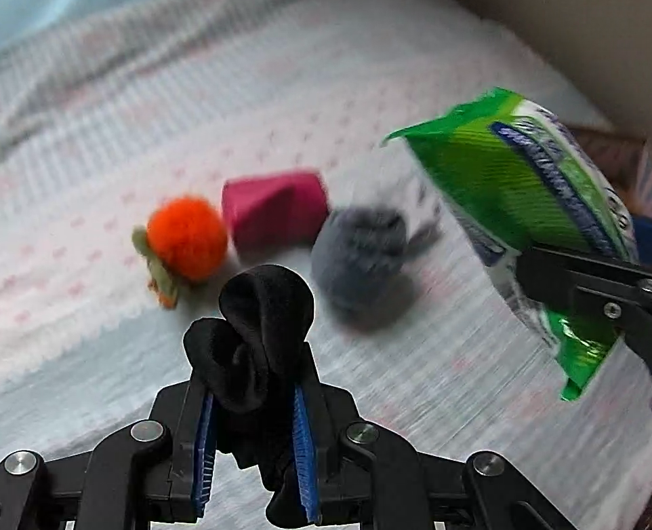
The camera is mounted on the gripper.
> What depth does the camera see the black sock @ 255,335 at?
About 3.9 inches.
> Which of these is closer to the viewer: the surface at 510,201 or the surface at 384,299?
Should be the surface at 510,201.
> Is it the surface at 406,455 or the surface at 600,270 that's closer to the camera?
The closer one is the surface at 406,455.
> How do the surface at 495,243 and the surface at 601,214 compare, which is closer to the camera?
It looks like the surface at 601,214 is nearer.
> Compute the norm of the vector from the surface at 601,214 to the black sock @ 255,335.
Close to 4.3 inches.
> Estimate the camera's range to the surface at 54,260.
It's 13.6 inches away.
